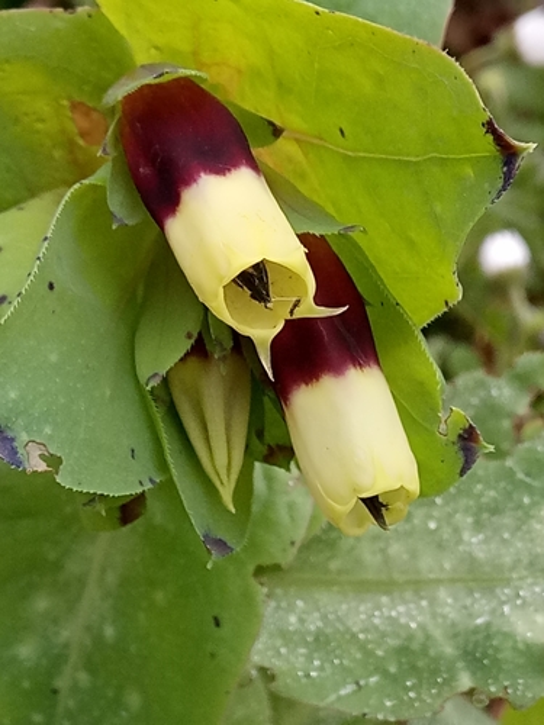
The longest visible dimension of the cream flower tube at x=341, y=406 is 2 centimeters.
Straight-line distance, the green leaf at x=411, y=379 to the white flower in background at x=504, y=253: 14 centimeters.
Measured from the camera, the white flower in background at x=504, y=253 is 25 centimeters away.
